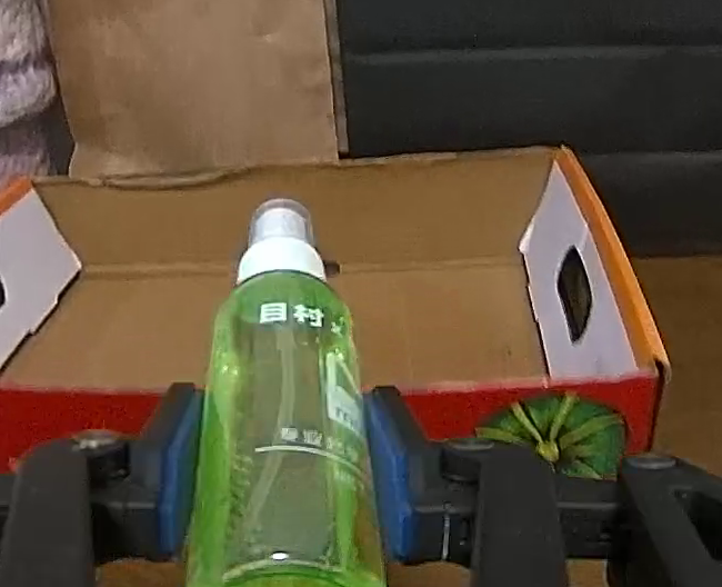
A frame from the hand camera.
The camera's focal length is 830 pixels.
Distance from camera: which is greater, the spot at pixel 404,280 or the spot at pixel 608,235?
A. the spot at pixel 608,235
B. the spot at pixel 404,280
B
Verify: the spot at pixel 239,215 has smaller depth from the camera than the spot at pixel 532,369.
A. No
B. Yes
A
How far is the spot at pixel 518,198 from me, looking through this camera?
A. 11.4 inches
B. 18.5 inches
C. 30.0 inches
B
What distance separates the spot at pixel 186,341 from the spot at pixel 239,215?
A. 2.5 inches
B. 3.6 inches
B
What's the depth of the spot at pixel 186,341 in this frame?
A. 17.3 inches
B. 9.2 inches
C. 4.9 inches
A
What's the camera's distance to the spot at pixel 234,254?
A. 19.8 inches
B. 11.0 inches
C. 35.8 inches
A
